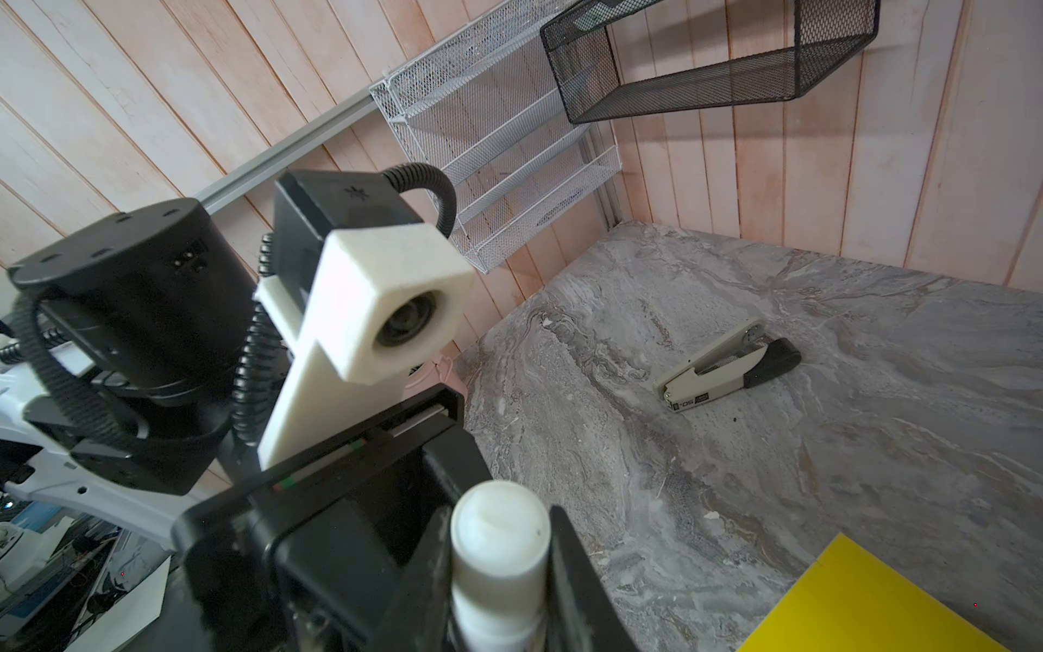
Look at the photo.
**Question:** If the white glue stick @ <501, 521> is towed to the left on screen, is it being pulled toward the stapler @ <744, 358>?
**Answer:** no

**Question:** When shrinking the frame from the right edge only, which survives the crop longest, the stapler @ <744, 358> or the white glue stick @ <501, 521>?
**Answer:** the white glue stick

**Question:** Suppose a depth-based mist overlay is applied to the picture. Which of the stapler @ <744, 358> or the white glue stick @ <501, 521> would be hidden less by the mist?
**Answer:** the white glue stick

